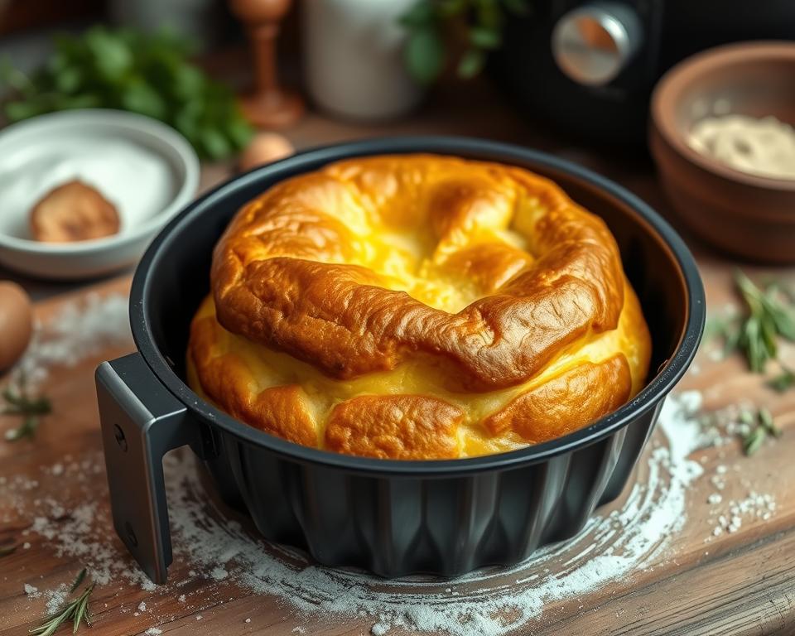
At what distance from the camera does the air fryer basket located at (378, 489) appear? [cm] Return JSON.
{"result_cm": 58.0}

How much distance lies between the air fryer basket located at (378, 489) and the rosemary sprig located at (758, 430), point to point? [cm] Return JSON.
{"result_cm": 20.2}

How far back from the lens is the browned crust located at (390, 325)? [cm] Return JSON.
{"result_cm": 59.2}

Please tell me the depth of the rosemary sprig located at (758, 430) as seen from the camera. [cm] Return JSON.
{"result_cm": 69.6}

